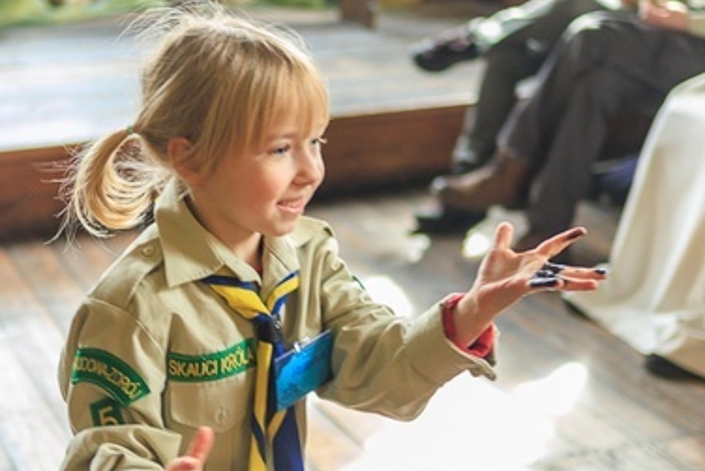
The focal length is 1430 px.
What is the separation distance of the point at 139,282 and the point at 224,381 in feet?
0.41

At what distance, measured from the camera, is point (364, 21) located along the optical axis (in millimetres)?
5465

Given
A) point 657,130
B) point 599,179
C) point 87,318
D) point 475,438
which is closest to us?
point 87,318

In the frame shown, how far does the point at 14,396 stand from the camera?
2.76 metres

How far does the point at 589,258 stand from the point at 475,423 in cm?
104

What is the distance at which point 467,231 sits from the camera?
381 centimetres

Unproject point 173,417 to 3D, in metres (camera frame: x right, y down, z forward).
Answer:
(-0.16, 0.17, 1.30)

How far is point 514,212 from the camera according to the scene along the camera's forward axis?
397cm

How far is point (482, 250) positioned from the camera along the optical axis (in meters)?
3.71

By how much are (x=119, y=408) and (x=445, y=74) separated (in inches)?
138

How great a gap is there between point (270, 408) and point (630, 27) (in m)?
2.32

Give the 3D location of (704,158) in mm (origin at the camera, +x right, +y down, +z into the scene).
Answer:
(770, -168, 3165)

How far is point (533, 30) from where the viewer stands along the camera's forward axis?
374 centimetres

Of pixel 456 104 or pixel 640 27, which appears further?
pixel 456 104

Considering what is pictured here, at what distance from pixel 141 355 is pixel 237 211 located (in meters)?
0.17

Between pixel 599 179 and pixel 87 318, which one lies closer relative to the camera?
pixel 87 318

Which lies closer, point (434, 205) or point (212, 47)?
point (212, 47)

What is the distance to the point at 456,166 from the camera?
384 centimetres

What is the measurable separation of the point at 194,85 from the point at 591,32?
2260mm

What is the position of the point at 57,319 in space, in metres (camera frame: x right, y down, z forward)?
(-0.65, 0.19, 3.14)

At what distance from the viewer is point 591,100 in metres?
3.43

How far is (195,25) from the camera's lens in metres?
1.34

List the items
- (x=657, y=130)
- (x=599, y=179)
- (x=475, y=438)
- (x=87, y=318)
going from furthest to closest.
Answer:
1. (x=599, y=179)
2. (x=657, y=130)
3. (x=475, y=438)
4. (x=87, y=318)
